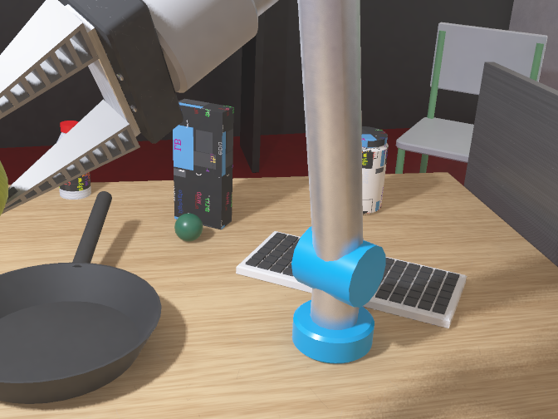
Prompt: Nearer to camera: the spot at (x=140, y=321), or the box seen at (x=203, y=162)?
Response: the spot at (x=140, y=321)

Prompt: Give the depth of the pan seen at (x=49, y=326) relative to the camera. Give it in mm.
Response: approx. 811 mm

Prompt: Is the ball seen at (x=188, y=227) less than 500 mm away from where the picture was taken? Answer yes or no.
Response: no

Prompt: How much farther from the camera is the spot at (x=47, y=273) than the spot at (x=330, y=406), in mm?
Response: approx. 156 mm

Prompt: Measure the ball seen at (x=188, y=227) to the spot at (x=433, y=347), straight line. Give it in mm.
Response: approx. 405 mm

